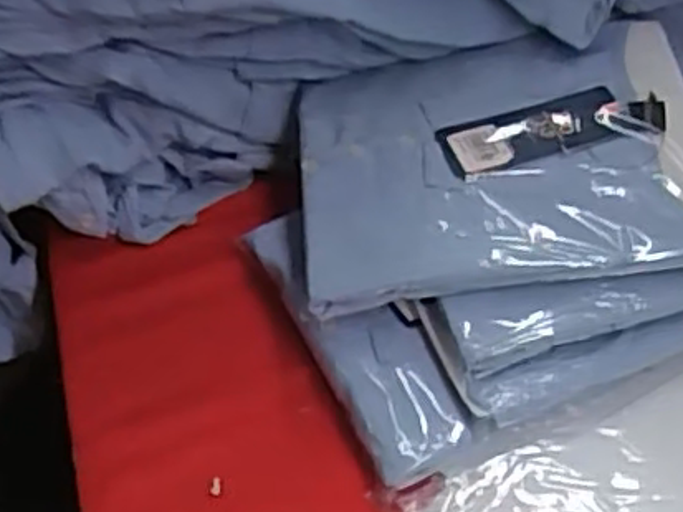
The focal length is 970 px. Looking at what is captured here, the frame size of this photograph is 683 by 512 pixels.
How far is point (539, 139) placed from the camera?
614 millimetres

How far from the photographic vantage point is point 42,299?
29.21 inches

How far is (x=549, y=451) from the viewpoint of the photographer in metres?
0.57

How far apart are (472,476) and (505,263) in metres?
0.13

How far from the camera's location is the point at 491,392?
1.817ft

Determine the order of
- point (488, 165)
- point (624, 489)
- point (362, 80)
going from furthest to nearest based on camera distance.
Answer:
point (362, 80)
point (488, 165)
point (624, 489)

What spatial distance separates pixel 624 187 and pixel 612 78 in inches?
3.98

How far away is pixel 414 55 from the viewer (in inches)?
27.09

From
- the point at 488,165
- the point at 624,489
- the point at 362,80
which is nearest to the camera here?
the point at 624,489

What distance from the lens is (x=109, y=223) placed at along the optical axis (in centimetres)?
69.2

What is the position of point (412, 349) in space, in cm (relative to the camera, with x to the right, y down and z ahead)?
(4.5, 5.8, 59.9)

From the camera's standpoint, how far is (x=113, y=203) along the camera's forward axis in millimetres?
690

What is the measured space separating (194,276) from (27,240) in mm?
130

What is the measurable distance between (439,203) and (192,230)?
203 millimetres

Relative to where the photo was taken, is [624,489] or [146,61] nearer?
[624,489]

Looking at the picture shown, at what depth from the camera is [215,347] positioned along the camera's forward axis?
25.22 inches

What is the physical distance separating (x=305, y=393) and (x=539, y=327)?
0.16 meters

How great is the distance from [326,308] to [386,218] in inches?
2.68

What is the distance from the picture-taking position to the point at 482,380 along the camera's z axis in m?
0.56

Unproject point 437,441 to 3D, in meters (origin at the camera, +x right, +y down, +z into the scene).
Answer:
(0.056, 0.108, 0.556)

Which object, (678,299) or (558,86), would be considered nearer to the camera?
(678,299)

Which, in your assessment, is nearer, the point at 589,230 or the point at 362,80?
the point at 589,230

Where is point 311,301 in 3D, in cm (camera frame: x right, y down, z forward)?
(-1.6, 2.7, 57.1)
